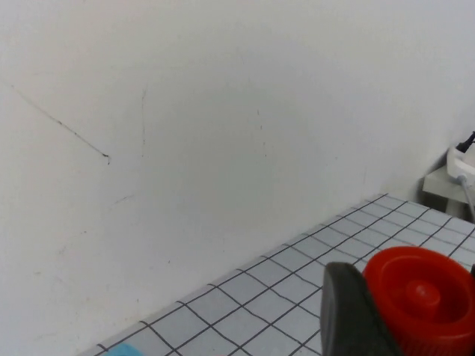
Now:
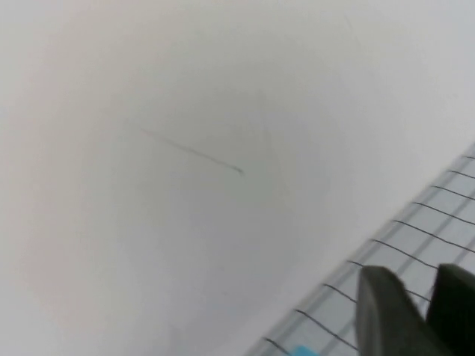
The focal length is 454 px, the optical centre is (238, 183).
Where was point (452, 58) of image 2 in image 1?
[341, 117]
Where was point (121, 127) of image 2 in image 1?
out of view
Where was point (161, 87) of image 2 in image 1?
[45, 36]
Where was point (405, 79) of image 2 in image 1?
[295, 120]
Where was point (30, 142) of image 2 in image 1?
out of view
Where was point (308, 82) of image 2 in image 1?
[202, 88]
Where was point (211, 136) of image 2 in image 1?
[91, 105]
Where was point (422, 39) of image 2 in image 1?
[315, 88]
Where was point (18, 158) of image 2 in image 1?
out of view
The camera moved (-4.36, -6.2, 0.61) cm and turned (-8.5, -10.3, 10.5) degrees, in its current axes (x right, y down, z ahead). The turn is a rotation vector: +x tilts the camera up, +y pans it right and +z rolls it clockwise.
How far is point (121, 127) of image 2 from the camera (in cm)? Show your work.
Match in image 1: out of view, so can't triangulate
Depth: about 30.9 cm
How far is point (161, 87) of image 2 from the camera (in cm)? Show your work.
Match in image 1: (45, 36)
Lens distortion: small
Without the rotation = (45, 36) rotated by (8.5, 10.3, -10.5) degrees = (99, 1)
Parallax in y = 1 - 87 = -86 px
Pixels from centre = 1 - 183 = -182 px
Depth = (focal length * move down - pixels from centre * move ahead) / parallax = (454 * (-6.2) - (-182) * 0.61) / (-86) = (-2814.8 - (-111.02)) / (-86) = -2703.78 / (-86) = 31.4 cm
